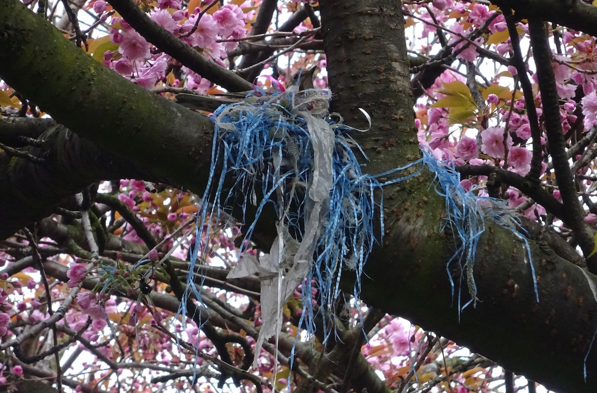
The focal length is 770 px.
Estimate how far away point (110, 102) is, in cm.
67.2
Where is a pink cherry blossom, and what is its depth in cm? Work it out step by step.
Pixel: (201, 31)
Edge pixels: (180, 29), (218, 32)
Size in pixels = √((218 − 180)² + (32 − 29)²) = 38 px
Actual size ≈ 5.0 cm
Depth = focal length × actual size ÷ size in pixels = 770 × 5.0 ÷ 38 = 101.3 cm
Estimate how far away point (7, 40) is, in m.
0.636
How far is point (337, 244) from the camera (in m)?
0.702
